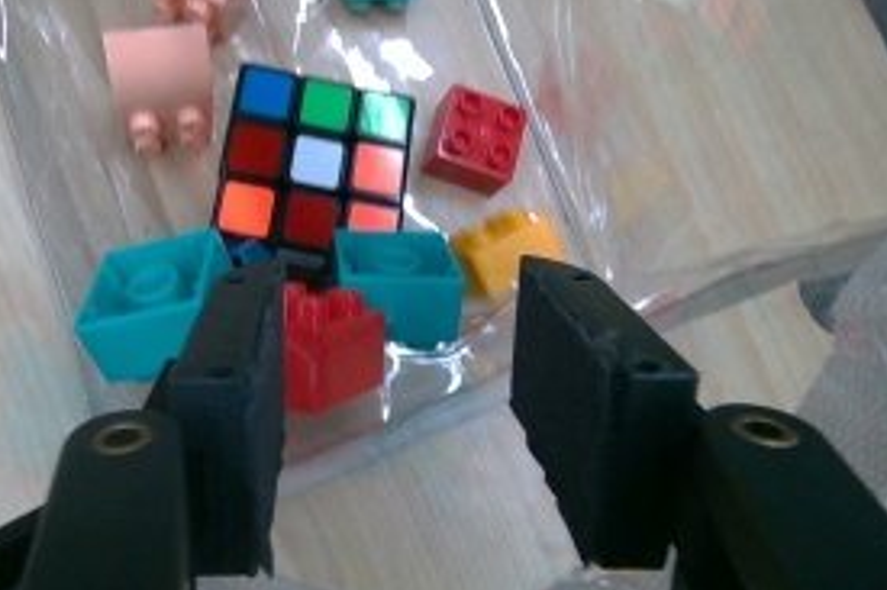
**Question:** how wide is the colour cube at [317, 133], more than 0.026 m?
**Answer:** Yes.

